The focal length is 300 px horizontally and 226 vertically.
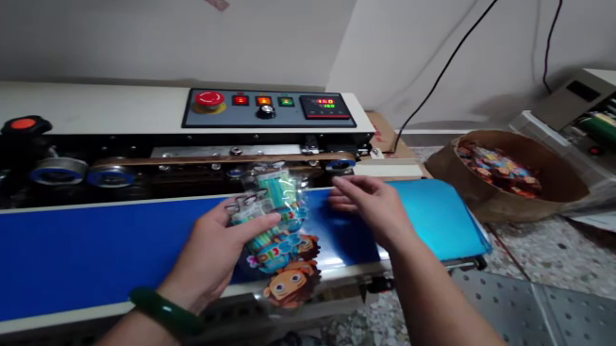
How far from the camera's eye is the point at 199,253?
297 millimetres

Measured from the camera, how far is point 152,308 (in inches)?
10.91

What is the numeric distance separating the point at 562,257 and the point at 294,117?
43.55 inches

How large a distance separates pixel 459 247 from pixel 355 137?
251mm

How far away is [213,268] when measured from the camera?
0.291 m

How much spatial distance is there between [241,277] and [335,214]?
15.9cm

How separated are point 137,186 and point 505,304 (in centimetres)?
82.6

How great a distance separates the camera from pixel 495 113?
1.048m

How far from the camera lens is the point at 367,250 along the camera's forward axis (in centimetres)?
48.8

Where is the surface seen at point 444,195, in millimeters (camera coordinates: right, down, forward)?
(231, 46, 520)

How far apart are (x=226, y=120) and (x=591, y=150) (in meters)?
1.115

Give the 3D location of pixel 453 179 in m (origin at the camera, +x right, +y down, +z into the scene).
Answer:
(0.476, 0.024, 0.988)

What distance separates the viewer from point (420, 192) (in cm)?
53.2

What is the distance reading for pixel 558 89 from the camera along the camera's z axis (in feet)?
3.037

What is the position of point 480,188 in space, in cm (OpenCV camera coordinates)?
(49.5, 5.4, 87.4)

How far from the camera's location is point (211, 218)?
0.326 m

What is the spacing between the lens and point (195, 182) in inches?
17.23

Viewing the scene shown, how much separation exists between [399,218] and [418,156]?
0.923 meters
